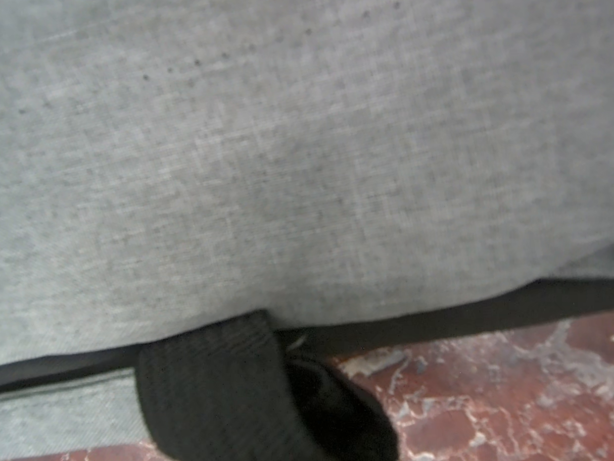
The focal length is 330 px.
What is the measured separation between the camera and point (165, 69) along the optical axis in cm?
6.8

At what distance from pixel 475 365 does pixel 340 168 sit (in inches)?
3.08

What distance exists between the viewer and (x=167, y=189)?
74 mm

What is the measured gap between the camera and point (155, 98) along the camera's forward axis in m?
0.069

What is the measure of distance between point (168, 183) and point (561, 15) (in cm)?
8.6

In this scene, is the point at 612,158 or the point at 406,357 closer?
the point at 612,158

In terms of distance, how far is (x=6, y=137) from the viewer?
7.2 cm

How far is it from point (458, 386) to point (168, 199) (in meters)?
0.103

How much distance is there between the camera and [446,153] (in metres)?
0.072

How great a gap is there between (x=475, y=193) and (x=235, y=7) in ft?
0.207

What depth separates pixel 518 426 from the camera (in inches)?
4.37

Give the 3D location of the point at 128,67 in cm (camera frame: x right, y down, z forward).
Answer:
(-3.8, -3.2, 6.8)

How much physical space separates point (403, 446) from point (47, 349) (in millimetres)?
111

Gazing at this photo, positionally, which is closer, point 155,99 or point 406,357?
point 155,99

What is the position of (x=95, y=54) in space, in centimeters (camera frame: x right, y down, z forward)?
(-4.5, -3.5, 6.8)

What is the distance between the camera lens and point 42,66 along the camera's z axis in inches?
2.70

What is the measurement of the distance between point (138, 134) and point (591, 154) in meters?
0.097

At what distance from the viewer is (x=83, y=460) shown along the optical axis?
0.439ft

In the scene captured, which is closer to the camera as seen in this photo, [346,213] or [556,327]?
[346,213]

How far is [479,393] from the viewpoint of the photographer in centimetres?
11.1

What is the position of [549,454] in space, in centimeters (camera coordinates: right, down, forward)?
(7.6, 6.6, 11.1)
